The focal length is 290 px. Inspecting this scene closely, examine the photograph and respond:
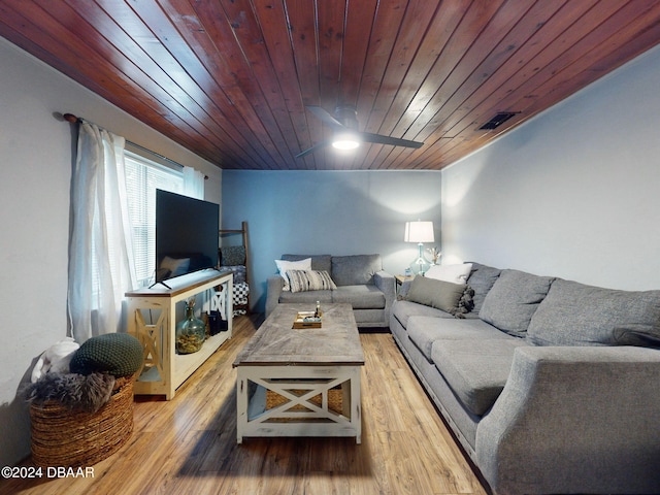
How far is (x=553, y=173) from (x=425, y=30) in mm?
1653

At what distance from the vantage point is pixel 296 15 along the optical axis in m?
1.32

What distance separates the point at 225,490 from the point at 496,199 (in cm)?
326

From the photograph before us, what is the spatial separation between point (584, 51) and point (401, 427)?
7.93ft

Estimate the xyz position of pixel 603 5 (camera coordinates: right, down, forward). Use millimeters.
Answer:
(1174, -1037, 1259)

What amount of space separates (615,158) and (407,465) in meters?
2.22

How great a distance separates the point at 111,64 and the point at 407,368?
10.2 feet

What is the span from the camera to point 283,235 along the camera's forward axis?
4.59m

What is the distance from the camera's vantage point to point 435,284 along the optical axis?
301 cm

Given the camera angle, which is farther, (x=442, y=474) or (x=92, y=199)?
(x=92, y=199)

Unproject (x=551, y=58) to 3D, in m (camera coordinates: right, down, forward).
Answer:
(1.25, -1.07, 1.65)

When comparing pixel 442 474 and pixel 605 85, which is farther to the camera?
pixel 605 85

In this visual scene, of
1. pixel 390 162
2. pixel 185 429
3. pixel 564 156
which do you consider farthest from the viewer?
pixel 390 162

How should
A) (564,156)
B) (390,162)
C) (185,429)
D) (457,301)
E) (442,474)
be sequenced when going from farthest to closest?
(390,162), (457,301), (564,156), (185,429), (442,474)

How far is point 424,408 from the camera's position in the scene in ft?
6.82

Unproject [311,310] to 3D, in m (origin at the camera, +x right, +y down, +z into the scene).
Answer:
(-0.17, 0.59, 2.74)

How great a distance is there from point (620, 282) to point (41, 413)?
3318 mm

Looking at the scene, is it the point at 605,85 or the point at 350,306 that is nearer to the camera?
the point at 605,85

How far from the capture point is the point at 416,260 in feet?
15.0

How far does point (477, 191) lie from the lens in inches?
137

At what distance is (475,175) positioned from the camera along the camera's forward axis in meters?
3.52

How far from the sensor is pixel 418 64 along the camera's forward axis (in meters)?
1.71

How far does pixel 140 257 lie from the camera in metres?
2.77
